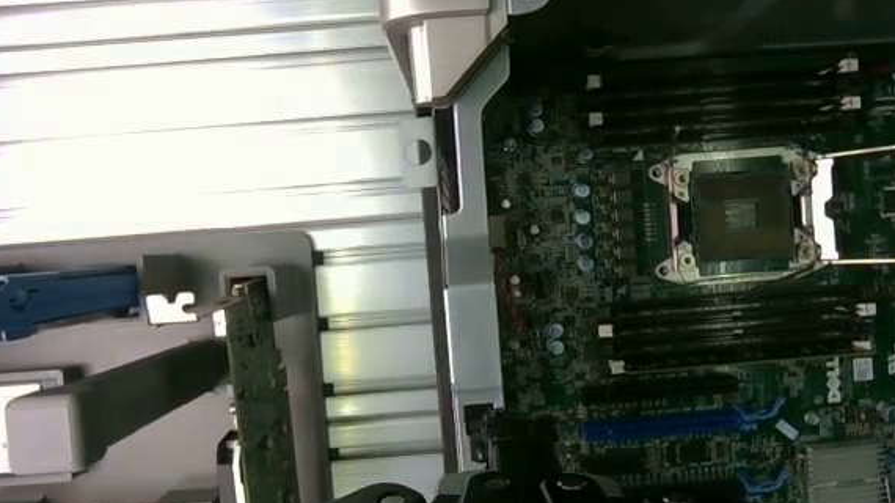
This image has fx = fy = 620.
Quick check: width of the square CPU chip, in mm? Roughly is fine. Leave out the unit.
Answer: 57
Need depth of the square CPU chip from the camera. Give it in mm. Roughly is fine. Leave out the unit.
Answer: 352
